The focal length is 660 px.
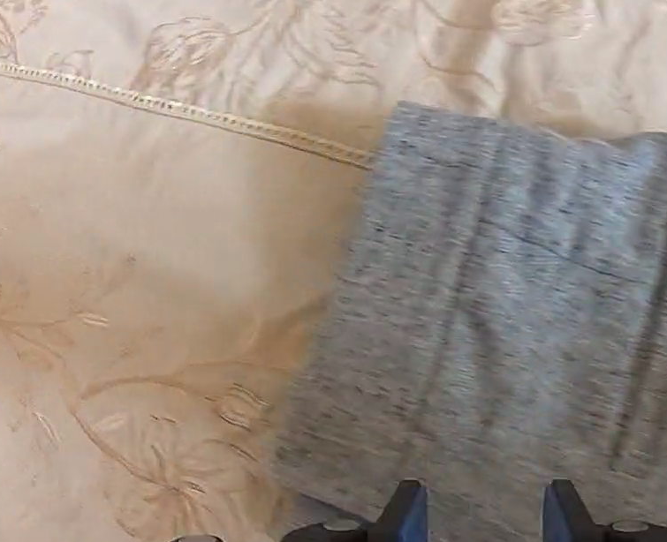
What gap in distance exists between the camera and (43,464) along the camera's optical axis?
29.3 centimetres

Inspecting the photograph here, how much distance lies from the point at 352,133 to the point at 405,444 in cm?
16.6

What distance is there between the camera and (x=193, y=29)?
15.22 inches

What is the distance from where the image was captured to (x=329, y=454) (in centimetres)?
24.6

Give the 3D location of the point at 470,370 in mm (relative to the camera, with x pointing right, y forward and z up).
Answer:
(52, 244, -38)

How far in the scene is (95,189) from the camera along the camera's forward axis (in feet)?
1.148

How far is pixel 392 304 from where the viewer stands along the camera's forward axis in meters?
0.261

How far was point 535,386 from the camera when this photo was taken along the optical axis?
0.778 feet

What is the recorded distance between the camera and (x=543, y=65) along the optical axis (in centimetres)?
33.4

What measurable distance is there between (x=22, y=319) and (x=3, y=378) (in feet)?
0.104

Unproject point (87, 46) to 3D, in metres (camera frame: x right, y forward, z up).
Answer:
(-0.168, 0.400, 0.149)

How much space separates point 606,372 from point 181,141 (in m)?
0.248

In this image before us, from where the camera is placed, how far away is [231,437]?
285 mm

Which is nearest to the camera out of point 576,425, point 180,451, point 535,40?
point 576,425

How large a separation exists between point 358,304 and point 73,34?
0.298m

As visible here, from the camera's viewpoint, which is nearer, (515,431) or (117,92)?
(515,431)

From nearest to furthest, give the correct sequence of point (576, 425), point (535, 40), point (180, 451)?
point (576, 425), point (180, 451), point (535, 40)

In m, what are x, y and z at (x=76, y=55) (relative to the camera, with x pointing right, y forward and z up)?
(-0.176, 0.398, 0.143)

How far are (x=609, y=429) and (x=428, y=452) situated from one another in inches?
2.71

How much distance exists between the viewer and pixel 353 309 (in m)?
0.265

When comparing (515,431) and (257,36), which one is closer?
(515,431)

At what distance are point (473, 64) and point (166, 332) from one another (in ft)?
0.685
